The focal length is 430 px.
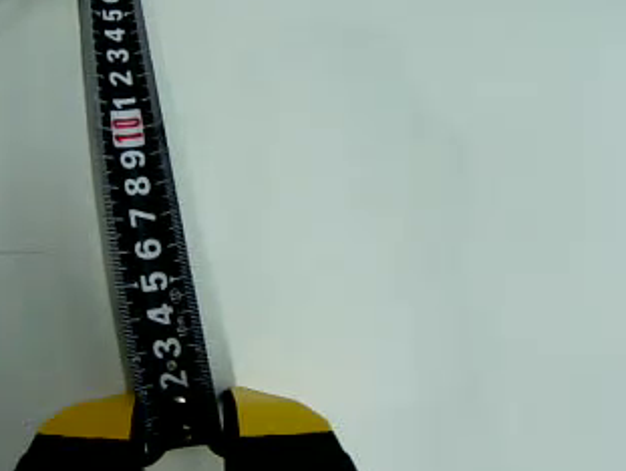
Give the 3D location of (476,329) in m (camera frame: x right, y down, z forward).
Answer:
(0.067, 0.038, 0.161)

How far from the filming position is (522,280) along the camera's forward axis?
0.171 metres

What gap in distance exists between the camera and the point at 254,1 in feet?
0.516

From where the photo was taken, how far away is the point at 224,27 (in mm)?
151

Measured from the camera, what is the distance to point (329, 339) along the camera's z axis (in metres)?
0.144

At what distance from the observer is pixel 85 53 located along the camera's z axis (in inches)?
4.97

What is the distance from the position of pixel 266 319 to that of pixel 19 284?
0.278 feet

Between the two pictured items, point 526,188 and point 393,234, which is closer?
point 393,234

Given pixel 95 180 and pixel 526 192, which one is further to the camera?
pixel 526 192

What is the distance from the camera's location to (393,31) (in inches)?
6.82

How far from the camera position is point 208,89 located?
0.477ft

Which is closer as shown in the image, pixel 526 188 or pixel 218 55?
pixel 218 55

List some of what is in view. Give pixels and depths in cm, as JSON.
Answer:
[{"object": "blade", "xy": [131, 180], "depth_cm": 11.7}]

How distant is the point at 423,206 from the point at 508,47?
0.110 metres

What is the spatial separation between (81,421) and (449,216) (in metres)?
0.143

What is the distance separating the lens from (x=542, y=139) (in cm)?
18.8

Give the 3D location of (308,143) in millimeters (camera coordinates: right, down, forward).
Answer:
(-1, -33, 152)

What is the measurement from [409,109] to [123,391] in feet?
0.490
